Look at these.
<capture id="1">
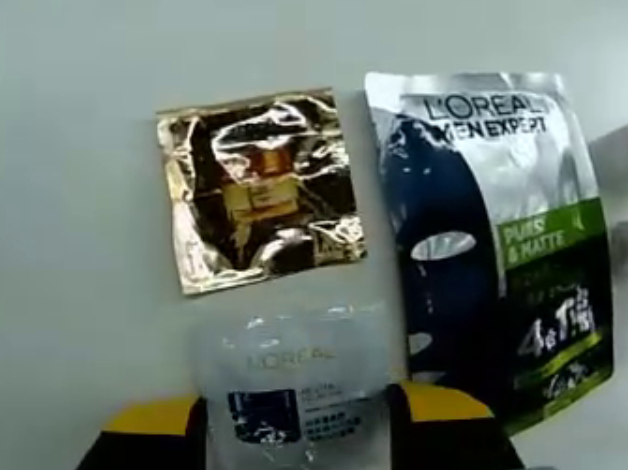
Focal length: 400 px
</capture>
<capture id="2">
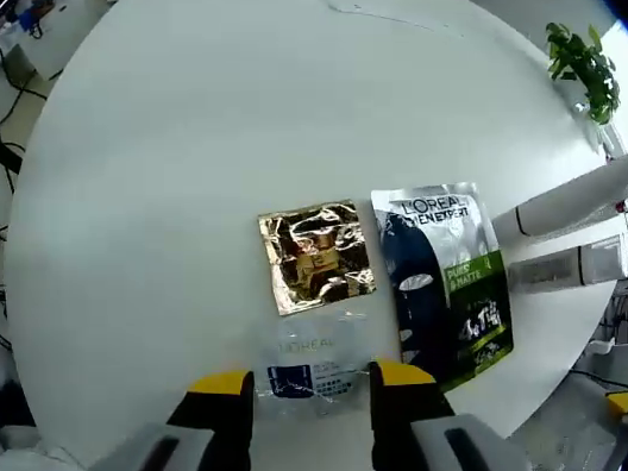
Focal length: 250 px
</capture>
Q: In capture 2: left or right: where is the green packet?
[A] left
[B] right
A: B
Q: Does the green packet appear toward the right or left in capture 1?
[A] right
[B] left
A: A
